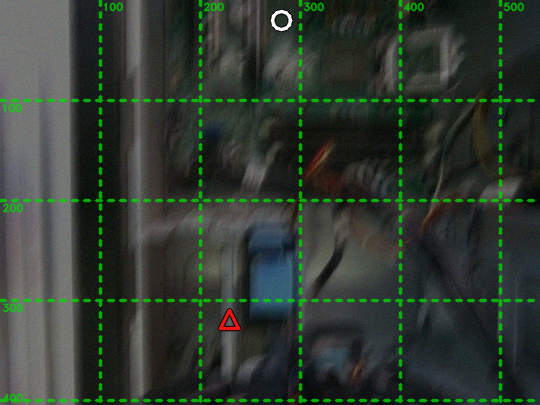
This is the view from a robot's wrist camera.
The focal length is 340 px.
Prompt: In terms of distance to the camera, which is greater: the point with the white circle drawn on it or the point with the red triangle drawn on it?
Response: The point with the white circle drawn on it lies farther out.

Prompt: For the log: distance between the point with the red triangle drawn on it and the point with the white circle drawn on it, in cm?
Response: I'd say 26.2 centimeters.

